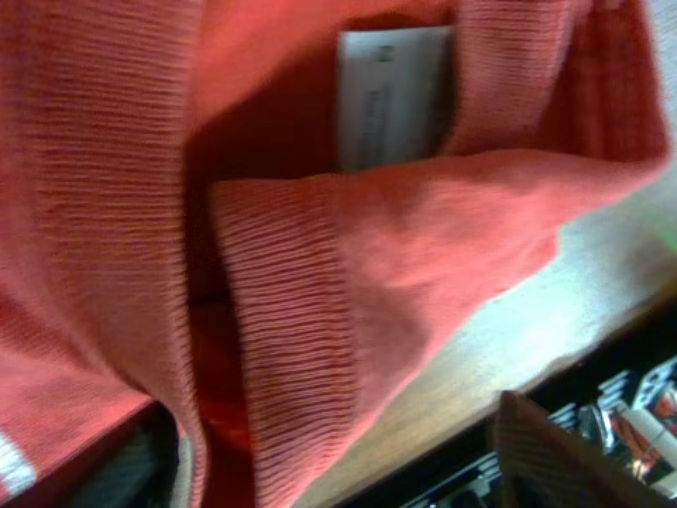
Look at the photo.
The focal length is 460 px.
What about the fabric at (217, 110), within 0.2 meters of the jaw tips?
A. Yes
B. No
A. Yes

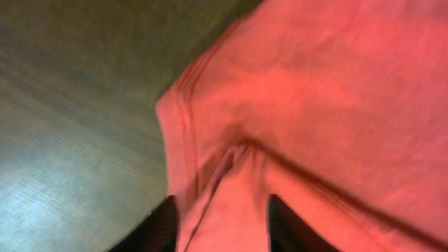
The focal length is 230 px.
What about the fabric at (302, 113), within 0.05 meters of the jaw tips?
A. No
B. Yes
A. No

